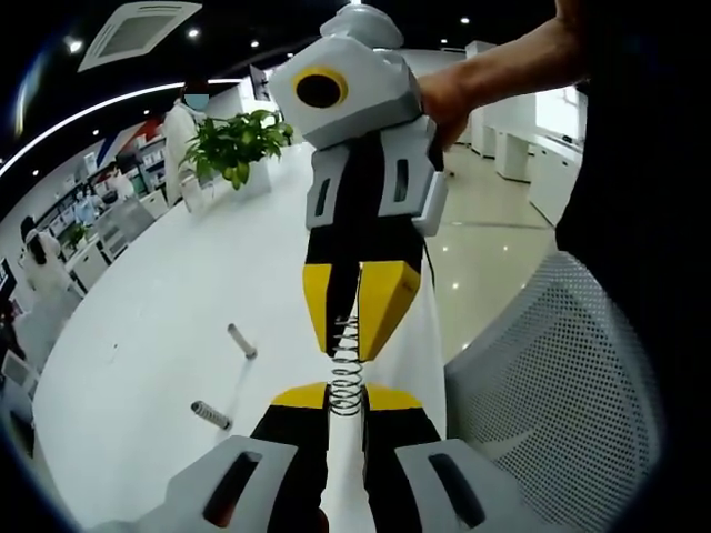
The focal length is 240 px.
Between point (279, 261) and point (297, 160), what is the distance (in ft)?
3.069

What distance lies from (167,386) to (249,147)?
2.215 feet

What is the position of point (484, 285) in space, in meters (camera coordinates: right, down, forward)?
(0.892, 0.061, 1.365)

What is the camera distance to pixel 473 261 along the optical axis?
61.08 inches

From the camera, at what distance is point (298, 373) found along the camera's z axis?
24.5 cm

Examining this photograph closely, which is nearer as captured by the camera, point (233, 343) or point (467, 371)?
point (467, 371)

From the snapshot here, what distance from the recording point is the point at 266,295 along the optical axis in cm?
35.0

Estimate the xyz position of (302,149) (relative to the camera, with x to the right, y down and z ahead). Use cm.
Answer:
(-32.1, -87.6, 142.6)

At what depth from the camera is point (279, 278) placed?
37.9cm

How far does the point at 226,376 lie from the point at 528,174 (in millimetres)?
3933

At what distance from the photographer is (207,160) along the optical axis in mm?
586

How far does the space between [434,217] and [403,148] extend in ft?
0.138

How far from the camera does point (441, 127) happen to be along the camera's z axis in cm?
14.7

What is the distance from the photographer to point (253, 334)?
0.964 feet

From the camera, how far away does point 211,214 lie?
70.4cm

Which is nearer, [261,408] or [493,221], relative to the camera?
[261,408]

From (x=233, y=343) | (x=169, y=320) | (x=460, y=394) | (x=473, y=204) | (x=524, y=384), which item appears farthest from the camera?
(x=473, y=204)

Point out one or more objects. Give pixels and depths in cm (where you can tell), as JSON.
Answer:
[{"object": "grey mesh chair", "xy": [556, 368]}, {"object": "leafy green plant", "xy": [239, 138], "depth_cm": 56.9}]
